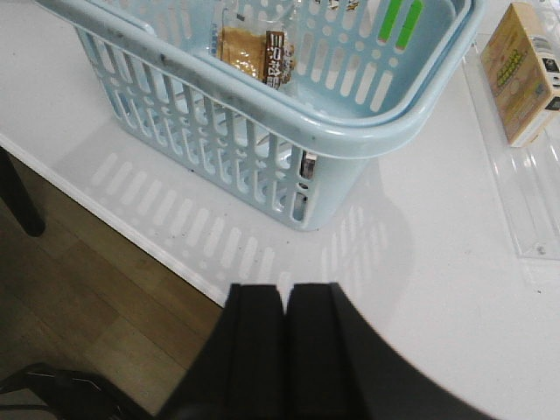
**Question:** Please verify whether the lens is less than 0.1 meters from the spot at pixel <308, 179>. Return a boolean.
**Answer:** false

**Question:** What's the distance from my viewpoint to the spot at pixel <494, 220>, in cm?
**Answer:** Roughly 44.9 centimeters from the viewpoint.

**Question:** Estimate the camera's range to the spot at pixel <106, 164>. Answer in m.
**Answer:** 0.441 meters or so.

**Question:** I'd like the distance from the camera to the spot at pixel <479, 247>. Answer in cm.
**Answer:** Roughly 43.0 centimeters from the viewpoint.

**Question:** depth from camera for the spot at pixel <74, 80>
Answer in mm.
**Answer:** Estimated at 497 millimeters.

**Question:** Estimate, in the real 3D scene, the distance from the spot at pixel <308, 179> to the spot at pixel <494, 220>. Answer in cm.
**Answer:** Roughly 23.4 centimeters in a straight line.

